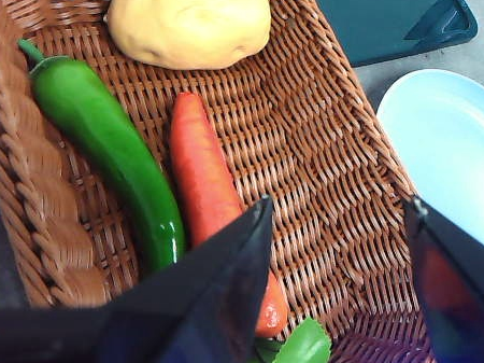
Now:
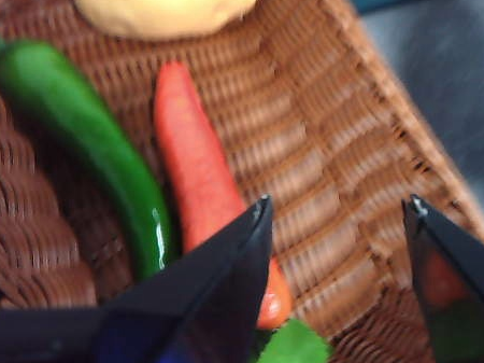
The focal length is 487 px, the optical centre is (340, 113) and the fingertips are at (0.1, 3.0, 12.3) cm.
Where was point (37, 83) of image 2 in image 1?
[75, 97]
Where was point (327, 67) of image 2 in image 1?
[324, 107]
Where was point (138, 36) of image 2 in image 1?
[163, 64]
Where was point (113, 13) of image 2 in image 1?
[147, 42]
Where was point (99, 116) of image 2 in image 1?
[129, 133]
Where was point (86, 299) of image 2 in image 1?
[102, 300]
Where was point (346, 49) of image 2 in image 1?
[344, 93]
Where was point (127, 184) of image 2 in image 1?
[150, 198]
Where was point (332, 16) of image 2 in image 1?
[334, 63]
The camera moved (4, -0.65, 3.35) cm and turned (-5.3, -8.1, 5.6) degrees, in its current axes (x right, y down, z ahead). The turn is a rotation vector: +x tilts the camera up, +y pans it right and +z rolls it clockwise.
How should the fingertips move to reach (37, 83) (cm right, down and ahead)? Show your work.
In image 1: (75, 97)
Lens distortion: small
Corrected for the turn = (75, 97) rotated by (5.3, 8.1, -5.6) degrees = (155, 75)
Disparity in x = 155 - 37 = 118 px
Pixels from centre = 155 - 340 = -185 px
Depth = (focal length * move right - pixels from centre * move ahead) / disparity = (487 * 4 - (-185) * 3.35) / 118 = (1948 - (-619.75)) / 118 = 2567.75 / 118 = 21.8 cm
Right of the camera = (x - centre x) * depth / focal length = (37 - 340) * 21.8 / 487 = -13.6 cm
Down from the camera = (y - centre y) * depth / focal length = (83 - 113) * 21.8 / 487 = -1.3 cm
From the fingertips = (right, down, depth) - fingertips = (-13.6, -1.3, 21.8) - (0.1, 3.0, 12.3) = (-13.7, -4.3, 9.5) cm
Would the fingertips close on that exact spot? no
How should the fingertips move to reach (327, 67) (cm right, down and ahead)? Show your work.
In image 1: (324, 107)
Lens distortion: small
Corrected for the turn = (324, 107) rotated by (5.3, 8.1, -5.6) degrees = (390, 60)
Disparity in x = 390 - 327 = 63 px
Pixels from centre = 390 - 340 = 50 px
Depth = (focal length * move right - pixels from centre * move ahead) / disparity = (487 * 4 - 50 * 3.35) / 63 = (1948 - 167.5) / 63 = 1780.5 / 63 = 28.3 cm
Right of the camera = (x - centre x) * depth / focal length = (327 - 340) * 28.3 / 487 = -0.8 cm
Down from the camera = (y - centre y) * depth / focal length = (67 - 113) * 28.3 / 487 = -2.7 cm
From the fingertips = (right, down, depth) - fingertips = (-0.8, -2.7, 28.3) - (0.1, 3.0, 12.3) = (-0.9, -5.7, 16.0) cm
Would the fingertips close on that exact spot? no
